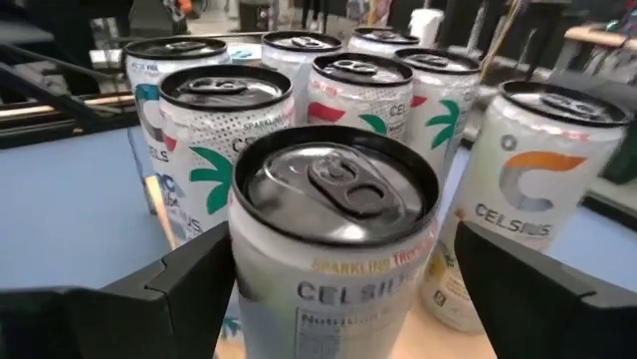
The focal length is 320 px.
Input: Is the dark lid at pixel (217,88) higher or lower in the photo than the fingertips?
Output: higher
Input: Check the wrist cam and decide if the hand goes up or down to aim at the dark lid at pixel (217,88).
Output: up
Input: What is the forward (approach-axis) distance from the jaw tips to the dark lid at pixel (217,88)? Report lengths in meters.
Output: 0.042
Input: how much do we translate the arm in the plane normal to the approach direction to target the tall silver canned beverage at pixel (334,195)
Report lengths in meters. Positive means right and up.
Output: [-0.008, 0.023]
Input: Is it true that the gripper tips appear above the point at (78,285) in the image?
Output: yes
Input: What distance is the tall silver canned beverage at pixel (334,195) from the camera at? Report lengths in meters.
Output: 0.083
